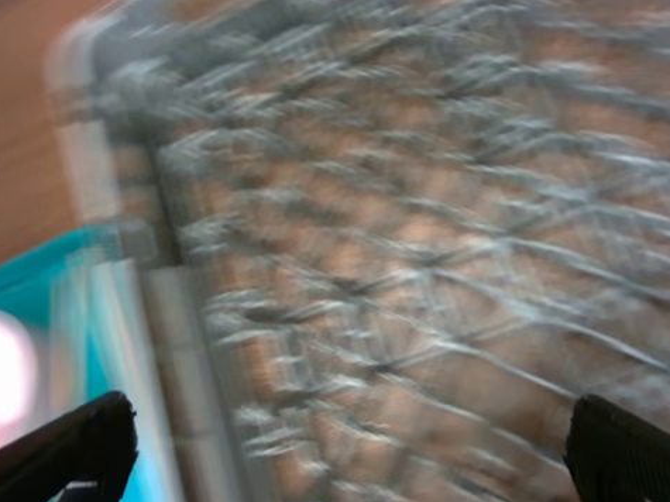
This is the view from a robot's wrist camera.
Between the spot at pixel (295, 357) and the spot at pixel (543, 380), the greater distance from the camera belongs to the spot at pixel (295, 357).
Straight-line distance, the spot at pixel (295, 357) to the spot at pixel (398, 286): 8.7 cm.
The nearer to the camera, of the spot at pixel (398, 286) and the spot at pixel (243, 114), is the spot at pixel (398, 286).
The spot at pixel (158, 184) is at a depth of 33.3 cm.
